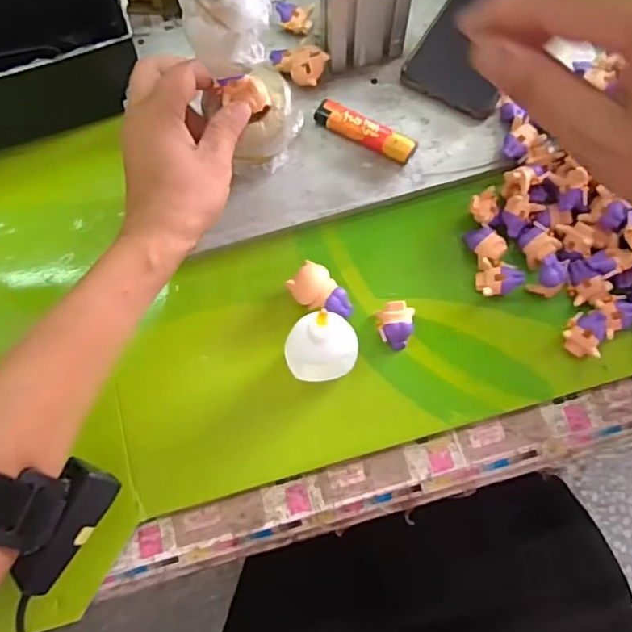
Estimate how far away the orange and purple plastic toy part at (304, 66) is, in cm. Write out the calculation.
Edge pixels: (271, 63), (330, 63)
True span ~ 4.6 cm
Apparent span = 330 - 271 = 59 px
Focal length ~ 590 px
Distance = focal length * true span / apparent span = 590 * 4.6 / 59 = 46.0 cm
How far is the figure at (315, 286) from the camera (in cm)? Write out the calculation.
Edge pixels: (299, 270), (349, 319)
True span ~ 4.9 cm
Apparent span = sqrt((349 - 299)**2 + (319 - 270)**2) = 70 px
Distance = focal length * true span / apparent span = 590 * 4.9 / 70 = 41.3 cm
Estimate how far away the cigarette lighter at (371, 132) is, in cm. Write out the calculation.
Edge pixels: (316, 109), (412, 156)
True span ~ 8.2 cm
Apparent span = sqrt((412 - 316)**2 + (156 - 109)**2) = 107 px
Distance = focal length * true span / apparent span = 590 * 8.2 / 107 = 45.2 cm
